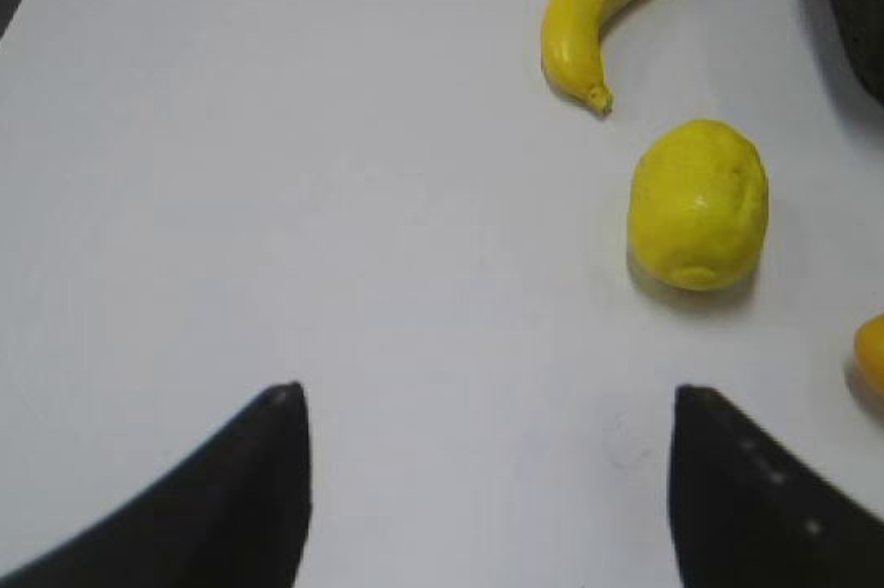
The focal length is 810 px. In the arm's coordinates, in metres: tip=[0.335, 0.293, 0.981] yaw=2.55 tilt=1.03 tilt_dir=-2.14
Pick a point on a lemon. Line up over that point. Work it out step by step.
Lemon: at (700, 203)
Spot straight below the gripper: below the image
Error right in the image ≈ 0.094 m
Error up in the image ≈ 0.190 m
Image right, in the arm's axes = (cos(yaw), sin(yaw)) = (cos(2.55), sin(2.55)) = (-0.830, 0.558)
Image up, in the arm's axes = (-sin(yaw), cos(yaw)) = (-0.558, -0.830)
Move = error right × image right + error up × image up = 0.094 × (-0.830, 0.558) + 0.190 × (-0.558, -0.830) = (-0.184, -0.105) m
Target = tip + move = (0.335, 0.293) + (-0.184, -0.105) = (0.151, 0.188) m
Length of the move = √((-0.184)² + (-0.105)²) = 0.212 m
Already lined up (within 0.02 m)? 0.212 ≥ 0.02, so no
